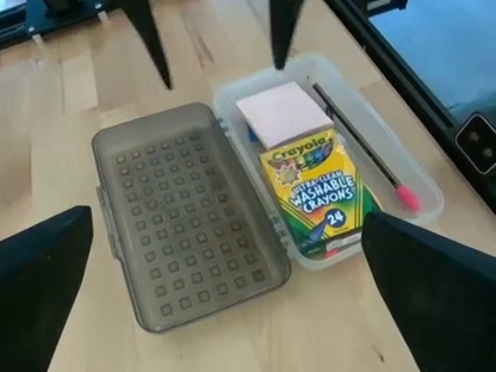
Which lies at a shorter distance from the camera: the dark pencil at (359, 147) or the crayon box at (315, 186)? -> The crayon box.
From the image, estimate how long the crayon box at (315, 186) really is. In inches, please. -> It's 4.2 in long.
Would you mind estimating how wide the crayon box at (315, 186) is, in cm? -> 7.1 cm, roughly.
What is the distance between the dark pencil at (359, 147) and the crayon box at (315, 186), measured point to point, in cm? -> About 10.3 cm, straight-line.
